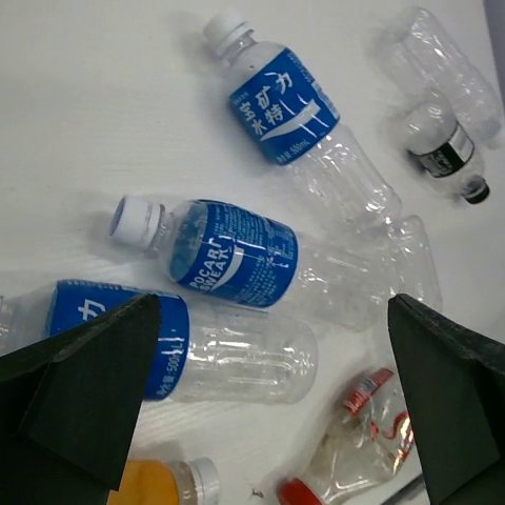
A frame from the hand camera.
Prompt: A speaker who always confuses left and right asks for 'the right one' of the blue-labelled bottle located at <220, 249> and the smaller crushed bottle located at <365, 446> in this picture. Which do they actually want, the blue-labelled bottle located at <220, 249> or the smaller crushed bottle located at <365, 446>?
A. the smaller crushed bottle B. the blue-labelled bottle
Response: B

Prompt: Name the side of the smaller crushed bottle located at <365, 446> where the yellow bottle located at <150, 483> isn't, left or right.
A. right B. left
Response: A

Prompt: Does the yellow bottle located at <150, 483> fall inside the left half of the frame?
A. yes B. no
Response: A

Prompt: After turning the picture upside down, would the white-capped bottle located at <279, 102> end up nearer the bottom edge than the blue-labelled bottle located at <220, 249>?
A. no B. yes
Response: B

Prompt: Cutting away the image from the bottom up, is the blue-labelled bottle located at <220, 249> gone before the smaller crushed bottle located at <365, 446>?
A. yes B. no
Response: B

